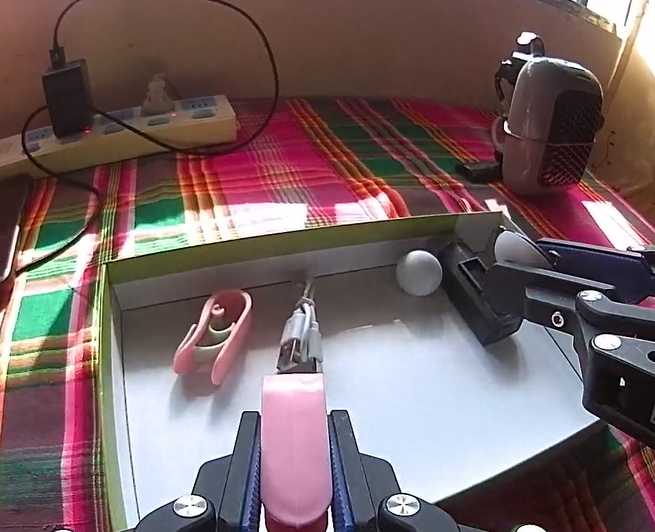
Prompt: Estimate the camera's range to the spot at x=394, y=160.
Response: 383 mm

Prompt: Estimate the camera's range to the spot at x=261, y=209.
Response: 287 mm

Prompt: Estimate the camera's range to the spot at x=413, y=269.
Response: 229 mm

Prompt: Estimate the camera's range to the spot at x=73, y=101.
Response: 311 mm

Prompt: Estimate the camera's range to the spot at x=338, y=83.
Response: 501 mm

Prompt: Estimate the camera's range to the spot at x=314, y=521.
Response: 84 mm

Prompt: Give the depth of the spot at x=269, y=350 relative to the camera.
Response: 199 mm

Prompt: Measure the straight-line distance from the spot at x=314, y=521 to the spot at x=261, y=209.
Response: 229 mm

